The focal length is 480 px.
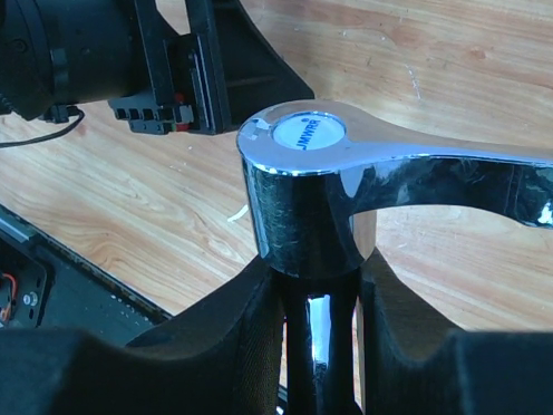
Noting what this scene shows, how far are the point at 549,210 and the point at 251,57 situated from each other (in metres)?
0.204

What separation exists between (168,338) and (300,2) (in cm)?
31.2

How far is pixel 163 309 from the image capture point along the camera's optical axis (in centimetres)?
43.3

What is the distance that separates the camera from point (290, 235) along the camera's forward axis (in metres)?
0.101

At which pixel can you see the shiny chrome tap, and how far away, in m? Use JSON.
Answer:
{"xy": [322, 180], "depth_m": 0.092}

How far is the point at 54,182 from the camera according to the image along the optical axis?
509mm

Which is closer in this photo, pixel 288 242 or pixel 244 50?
pixel 288 242

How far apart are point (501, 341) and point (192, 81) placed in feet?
0.776

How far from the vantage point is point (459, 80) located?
27.8cm

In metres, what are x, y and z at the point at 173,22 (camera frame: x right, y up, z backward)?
(-0.085, 0.156, -0.412)

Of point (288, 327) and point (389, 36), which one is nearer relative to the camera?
point (288, 327)

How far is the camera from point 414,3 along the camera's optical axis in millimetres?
291

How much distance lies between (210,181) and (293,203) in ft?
0.996

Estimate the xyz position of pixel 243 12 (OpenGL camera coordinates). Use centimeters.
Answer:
(-1.6, 10.1, -24.9)

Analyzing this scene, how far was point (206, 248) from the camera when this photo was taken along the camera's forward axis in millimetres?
398

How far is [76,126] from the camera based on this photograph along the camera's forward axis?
48.7 centimetres

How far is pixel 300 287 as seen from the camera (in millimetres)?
111

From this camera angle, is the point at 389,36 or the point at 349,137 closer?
the point at 349,137
